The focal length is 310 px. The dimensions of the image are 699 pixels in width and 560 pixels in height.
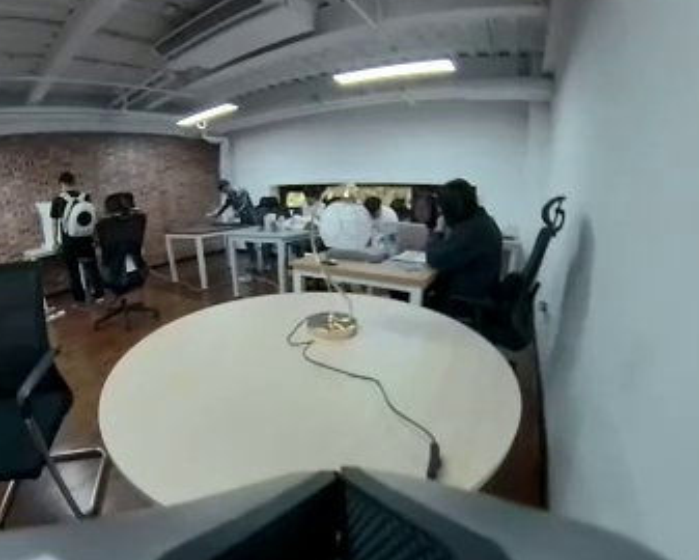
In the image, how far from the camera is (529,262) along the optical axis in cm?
157.6

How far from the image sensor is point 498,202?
12.283 ft

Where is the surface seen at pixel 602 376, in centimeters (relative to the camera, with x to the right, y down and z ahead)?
(82.9, 29.0, 84.1)

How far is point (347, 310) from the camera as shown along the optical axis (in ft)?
3.459

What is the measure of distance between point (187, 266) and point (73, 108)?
2.952 metres

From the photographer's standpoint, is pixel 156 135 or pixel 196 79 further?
pixel 156 135

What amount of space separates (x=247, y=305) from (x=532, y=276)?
1348 millimetres

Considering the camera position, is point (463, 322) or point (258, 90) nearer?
point (463, 322)

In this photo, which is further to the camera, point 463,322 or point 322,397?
point 463,322

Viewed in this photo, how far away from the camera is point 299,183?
511.0 cm

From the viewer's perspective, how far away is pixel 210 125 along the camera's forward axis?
5049mm

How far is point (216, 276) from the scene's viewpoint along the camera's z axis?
440.6 centimetres

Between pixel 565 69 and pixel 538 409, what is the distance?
2567 millimetres

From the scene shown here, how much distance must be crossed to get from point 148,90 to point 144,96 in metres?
0.479

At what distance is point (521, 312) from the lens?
1.547m

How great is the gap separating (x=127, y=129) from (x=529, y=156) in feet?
17.932

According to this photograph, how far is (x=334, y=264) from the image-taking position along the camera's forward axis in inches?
67.11

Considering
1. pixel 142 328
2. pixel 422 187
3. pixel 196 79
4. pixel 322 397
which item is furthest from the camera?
pixel 422 187

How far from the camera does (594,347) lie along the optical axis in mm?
985

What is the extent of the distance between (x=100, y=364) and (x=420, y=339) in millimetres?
2446

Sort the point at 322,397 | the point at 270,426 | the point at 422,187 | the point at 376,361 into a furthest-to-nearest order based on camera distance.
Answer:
1. the point at 422,187
2. the point at 376,361
3. the point at 322,397
4. the point at 270,426

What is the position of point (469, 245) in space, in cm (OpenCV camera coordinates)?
(60.2, -17.9, 154.3)

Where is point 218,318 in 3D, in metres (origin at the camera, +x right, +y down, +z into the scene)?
(-0.415, 0.116, 0.947)
